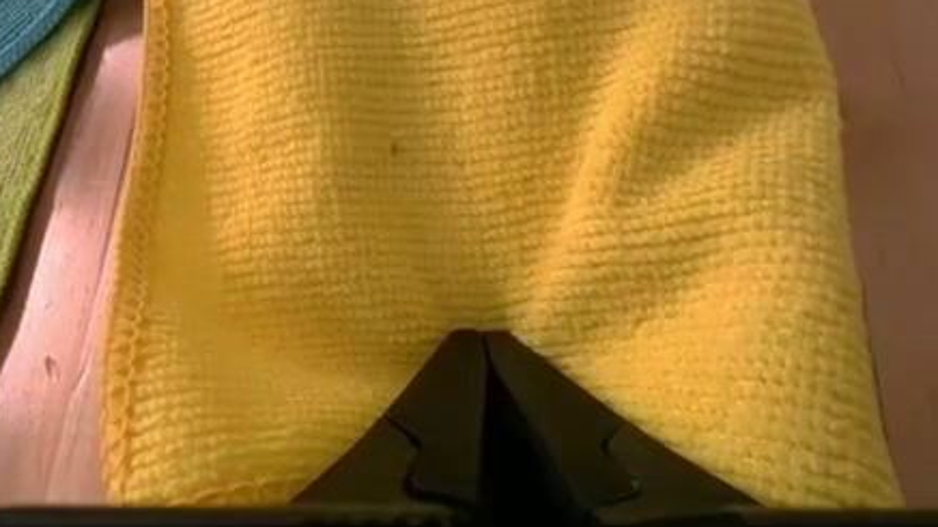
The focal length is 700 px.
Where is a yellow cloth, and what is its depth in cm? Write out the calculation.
Location: (489, 123)
Edges: (132, 179), (840, 179)
Span in pixels = 840 − 132 = 708 px
Real span ≈ 10.6 cm
Depth = focal length × real span / span in pixels = 700 × 10.6 / 708 = 10.5 cm
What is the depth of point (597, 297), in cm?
9.9
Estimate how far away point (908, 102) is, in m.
0.09
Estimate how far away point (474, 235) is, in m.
0.11
